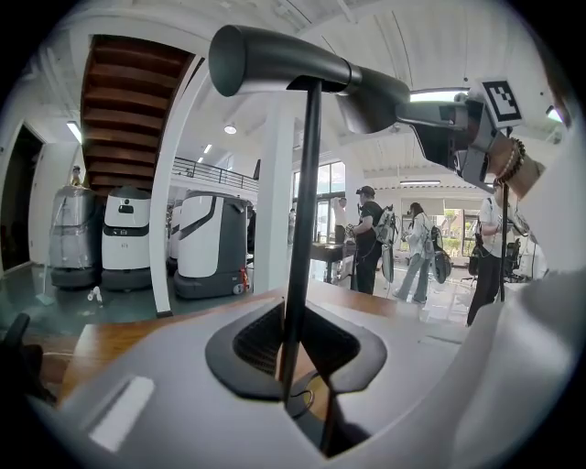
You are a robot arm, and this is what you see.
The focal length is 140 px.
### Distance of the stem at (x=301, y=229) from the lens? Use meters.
0.08 m.

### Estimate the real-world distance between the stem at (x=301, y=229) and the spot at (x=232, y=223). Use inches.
54 in.

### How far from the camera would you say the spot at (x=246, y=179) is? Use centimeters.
683 cm.

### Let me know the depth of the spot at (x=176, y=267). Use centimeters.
154 cm.

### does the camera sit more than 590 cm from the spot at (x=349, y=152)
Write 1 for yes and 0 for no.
0

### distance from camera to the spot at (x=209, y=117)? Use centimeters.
419 cm.

